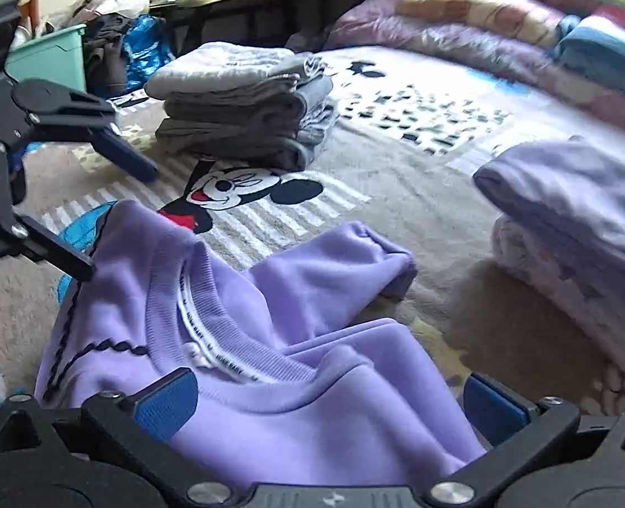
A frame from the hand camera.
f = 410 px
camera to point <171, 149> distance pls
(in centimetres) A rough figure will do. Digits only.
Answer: 59
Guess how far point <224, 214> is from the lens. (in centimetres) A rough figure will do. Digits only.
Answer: 45
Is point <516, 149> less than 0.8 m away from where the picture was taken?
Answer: yes
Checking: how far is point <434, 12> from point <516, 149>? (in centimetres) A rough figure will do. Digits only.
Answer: 107
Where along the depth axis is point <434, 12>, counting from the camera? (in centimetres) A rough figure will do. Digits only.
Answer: 113
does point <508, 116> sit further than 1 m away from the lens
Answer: no
